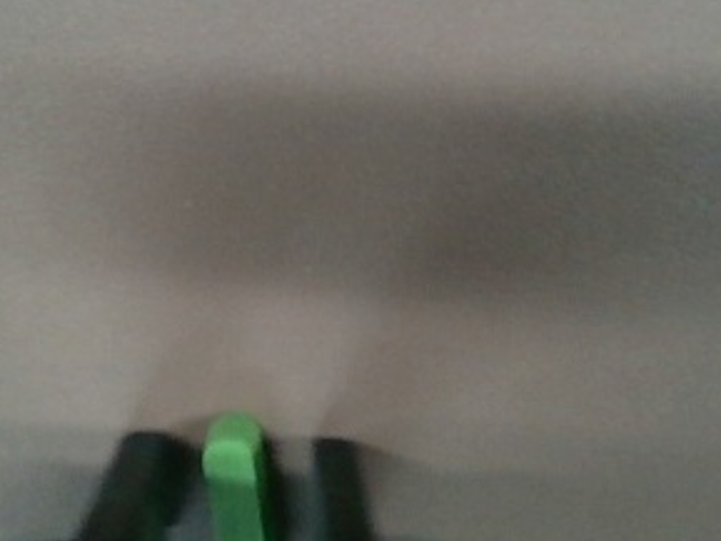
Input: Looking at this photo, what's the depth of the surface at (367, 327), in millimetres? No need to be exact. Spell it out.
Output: one hundred fifty-three millimetres
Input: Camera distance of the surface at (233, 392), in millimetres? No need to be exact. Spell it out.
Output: one hundred fifty-six millimetres
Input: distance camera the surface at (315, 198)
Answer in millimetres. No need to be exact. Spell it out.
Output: one hundred forty-five millimetres
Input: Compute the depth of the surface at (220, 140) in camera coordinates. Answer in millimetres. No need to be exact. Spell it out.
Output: one hundred forty-two millimetres
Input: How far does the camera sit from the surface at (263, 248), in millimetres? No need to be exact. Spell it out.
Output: one hundred forty-eight millimetres
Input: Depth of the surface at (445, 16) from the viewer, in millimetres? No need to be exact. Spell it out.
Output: one hundred thirty-six millimetres
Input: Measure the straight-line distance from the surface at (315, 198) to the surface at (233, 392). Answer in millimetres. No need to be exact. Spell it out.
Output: thirty-five millimetres
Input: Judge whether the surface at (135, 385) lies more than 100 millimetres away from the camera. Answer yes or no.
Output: yes
